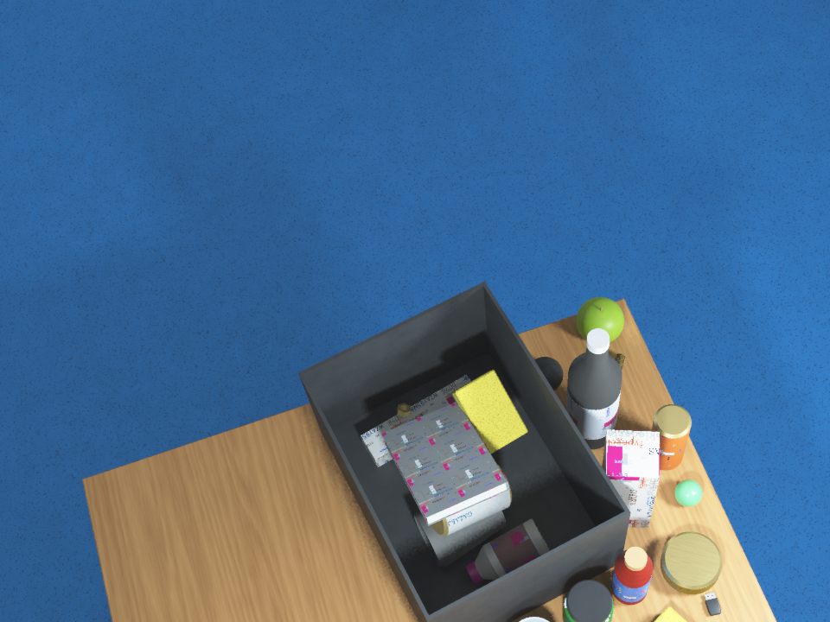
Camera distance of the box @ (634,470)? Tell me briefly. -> Depth: 5.6 feet.
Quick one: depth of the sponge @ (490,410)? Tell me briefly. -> The sponge @ (490,410) sits about 6.0 feet away.
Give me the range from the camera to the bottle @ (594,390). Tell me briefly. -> 5.8 feet.
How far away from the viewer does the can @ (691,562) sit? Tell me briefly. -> Estimated at 6.0 feet.
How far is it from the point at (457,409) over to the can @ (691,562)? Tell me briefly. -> About 1.3 feet apart.
